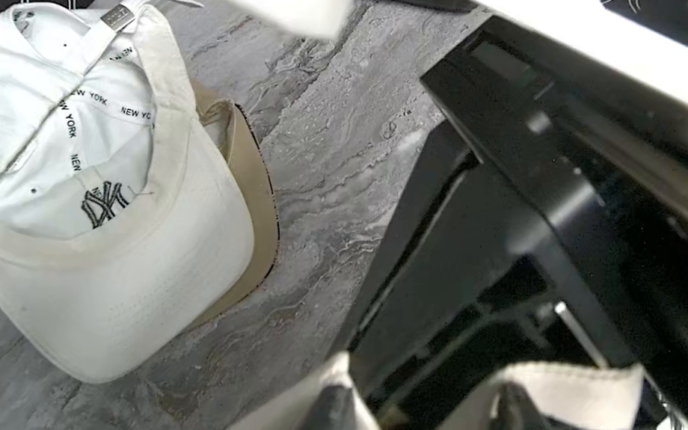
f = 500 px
Who's closer to the camera, the spot at (199, 54) or the spot at (46, 182)?

The spot at (46, 182)

What is the distance between the camera and the spot at (216, 180)?

43.5 centimetres

Camera distance of the spot at (292, 421)?

11.4 centimetres

Is the separation between the spot at (115, 126) and the camera under 100 centimetres?

Yes

what is distance of the spot at (176, 179) to the camera

42.7 centimetres

